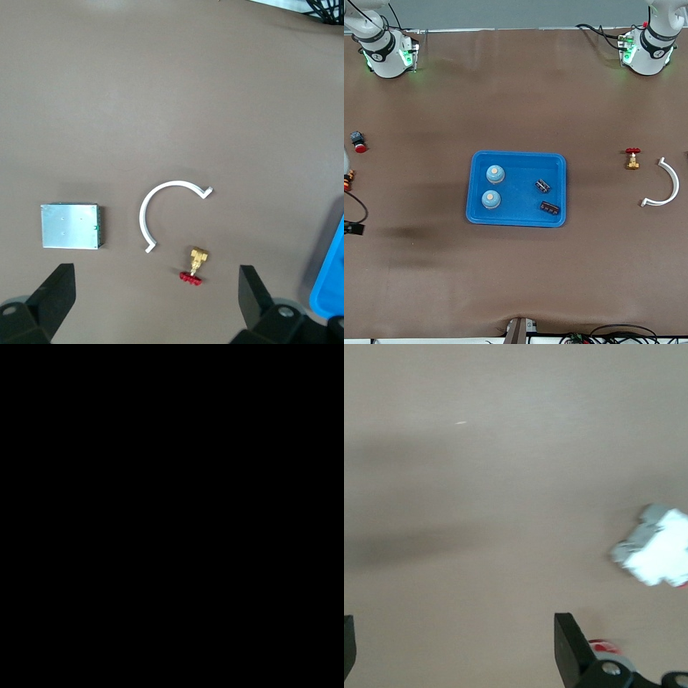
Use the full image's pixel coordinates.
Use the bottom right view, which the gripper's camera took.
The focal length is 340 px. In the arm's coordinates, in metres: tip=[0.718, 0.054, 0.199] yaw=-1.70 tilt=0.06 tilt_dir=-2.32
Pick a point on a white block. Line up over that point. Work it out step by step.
White block: at (659, 545)
Where the gripper would land: (454, 523)
Offset right in the picture ≈ 0.209 m
Offset up in the picture ≈ -0.020 m
Picture right, in the arm's axes = (cos(yaw), sin(yaw)) = (cos(-1.70), sin(-1.70)) = (-0.129, -0.992)
Picture up, in the arm's axes = (-sin(yaw), cos(yaw)) = (0.992, -0.129)
Move = offset right * picture right + offset up * picture up = 0.209 * (-0.129, -0.992) + (-0.020) * (0.992, -0.129) = (-0.047, -0.205) m
Goal = tip + move = (0.718, 0.054) + (-0.047, -0.205) = (0.671, -0.151) m
Distance to move = sqrt((-0.047)^2 + (-0.205)^2) = 0.210 m
Lined up before moving (within 0.02 m)? 0.210 >= 0.02, so no
